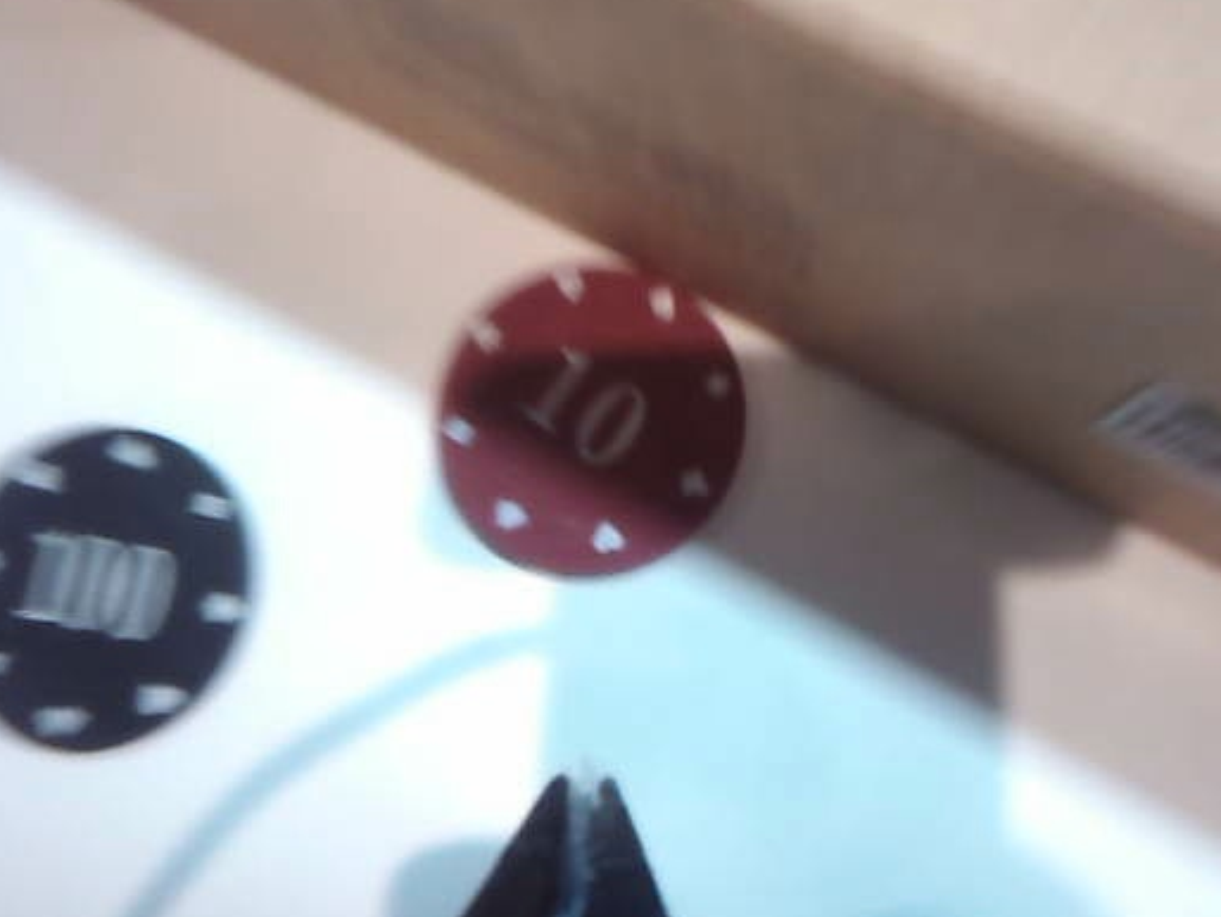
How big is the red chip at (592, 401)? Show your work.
True size ≈ 3.8 cm
Edge pixels: (592, 267), (592, 576)
Apparent size = 576 - 267 = 309 px
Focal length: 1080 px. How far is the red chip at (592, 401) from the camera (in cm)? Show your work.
Distance from the camera = focal length × true size / apparent size = 1080 × 3.8 / 309 = 13.3 cm
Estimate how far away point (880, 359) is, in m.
0.12
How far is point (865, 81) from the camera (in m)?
0.07
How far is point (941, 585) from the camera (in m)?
0.13
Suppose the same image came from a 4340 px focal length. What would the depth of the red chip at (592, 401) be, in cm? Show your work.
Distance from the camera = focal length × true size / apparent size = 4340 × 3.8 / 309 = 53.4 cm
